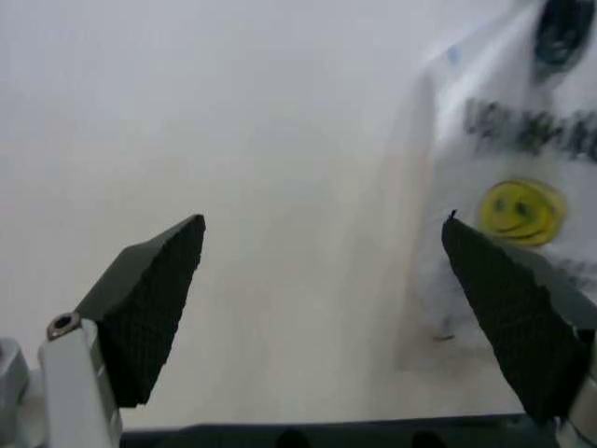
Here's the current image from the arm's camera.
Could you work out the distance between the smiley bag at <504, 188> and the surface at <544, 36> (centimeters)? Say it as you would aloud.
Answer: Fourteen centimetres.
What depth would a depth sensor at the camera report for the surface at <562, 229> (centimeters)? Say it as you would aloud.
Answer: Forty centimetres.
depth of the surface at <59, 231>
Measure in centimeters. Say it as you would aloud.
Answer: Thirty-eight centimetres.
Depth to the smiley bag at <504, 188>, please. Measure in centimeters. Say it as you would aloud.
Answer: Forty centimetres.
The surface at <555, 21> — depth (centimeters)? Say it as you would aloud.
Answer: Thirty-five centimetres.
